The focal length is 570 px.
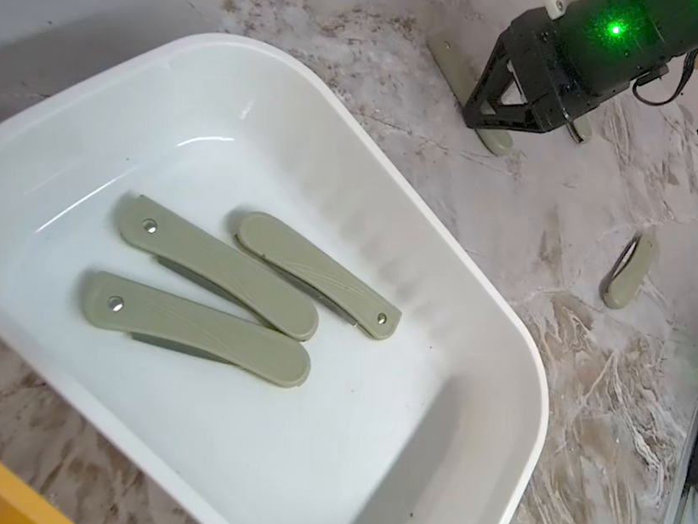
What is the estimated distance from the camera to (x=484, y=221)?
15.55 inches

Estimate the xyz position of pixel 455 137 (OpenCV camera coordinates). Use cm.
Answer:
(7.9, -8.4, 40.7)

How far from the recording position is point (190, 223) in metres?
0.30

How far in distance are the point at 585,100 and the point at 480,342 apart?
0.15m

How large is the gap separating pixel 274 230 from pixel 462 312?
0.11m

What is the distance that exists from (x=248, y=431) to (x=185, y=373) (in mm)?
37

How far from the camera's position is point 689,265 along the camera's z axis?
0.50 m

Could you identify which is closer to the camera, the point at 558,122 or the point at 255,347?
the point at 255,347

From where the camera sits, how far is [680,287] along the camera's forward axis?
0.48 m

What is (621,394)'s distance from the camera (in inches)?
15.97

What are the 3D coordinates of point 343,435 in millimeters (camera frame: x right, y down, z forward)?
(1, 83, 303)

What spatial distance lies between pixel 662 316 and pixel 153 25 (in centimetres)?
42.6

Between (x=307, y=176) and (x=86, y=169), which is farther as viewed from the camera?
(x=307, y=176)

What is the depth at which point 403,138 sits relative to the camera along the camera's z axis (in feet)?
1.26

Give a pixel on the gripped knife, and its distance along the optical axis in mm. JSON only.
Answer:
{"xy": [451, 68], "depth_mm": 428}

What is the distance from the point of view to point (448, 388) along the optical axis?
33.2cm

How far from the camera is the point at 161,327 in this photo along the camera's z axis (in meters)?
0.27
